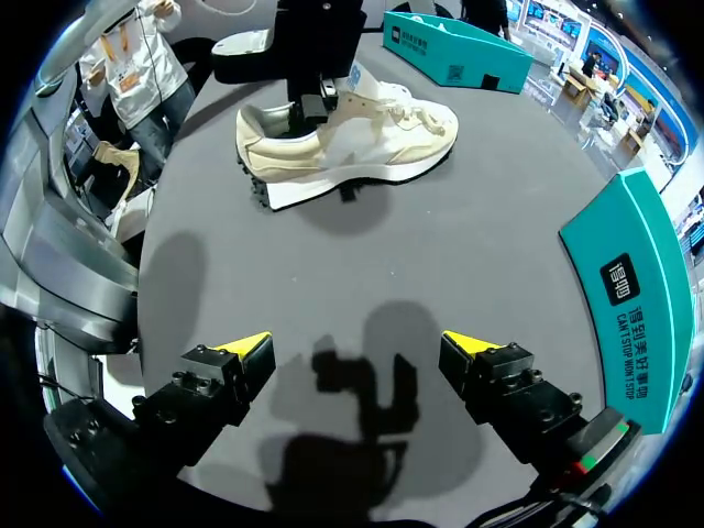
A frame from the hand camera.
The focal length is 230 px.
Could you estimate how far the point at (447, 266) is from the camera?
Roughly 9.2 in.

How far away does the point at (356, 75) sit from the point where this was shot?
7.2 in, roughly.

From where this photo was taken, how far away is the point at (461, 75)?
It's 14.8 in away.

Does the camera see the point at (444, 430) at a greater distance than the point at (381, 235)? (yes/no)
no

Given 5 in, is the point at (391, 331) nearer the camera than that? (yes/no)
no

